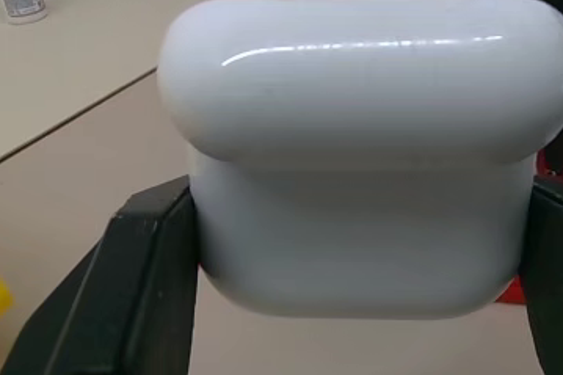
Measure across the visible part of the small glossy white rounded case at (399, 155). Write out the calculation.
True span ~ 4.5 cm
Endpoints: (195, 157), (534, 155)
Span in pixels = sqrt((534 - 195)**2 + (157 - 155)**2) = 339 px
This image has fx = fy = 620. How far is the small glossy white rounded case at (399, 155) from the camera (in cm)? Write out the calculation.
Depth = focal length * true span / span in pixels = 620 * 4.5 / 339 = 8.2 cm
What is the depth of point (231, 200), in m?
0.087
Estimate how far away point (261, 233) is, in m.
0.089
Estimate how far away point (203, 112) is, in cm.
7.5
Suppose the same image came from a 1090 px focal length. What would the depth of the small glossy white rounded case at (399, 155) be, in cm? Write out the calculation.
Depth = focal length * true span / span in pixels = 1090 * 4.5 / 339 = 14.5 cm
